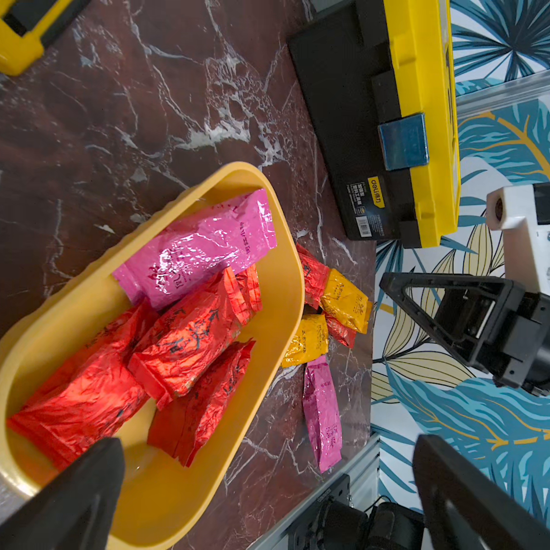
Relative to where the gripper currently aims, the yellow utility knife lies 0.138 metres to the left and 0.123 metres up.
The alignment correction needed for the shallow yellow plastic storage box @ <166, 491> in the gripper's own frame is 0.071 metres to the left and 0.136 metres down.
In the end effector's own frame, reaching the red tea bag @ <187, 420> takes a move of 0.059 metres to the left, 0.107 metres down and 0.096 metres forward.
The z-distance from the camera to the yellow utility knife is 0.163 metres.
